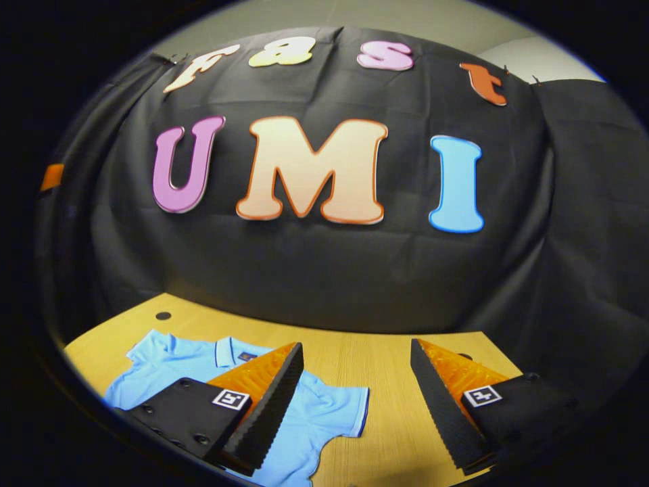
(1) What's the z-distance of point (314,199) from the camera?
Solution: Around 48.7 centimetres.
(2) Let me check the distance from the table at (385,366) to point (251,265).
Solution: Around 42.4 centimetres.
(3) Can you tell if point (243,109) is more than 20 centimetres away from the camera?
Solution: Yes.
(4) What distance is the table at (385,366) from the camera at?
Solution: Around 39.1 centimetres.
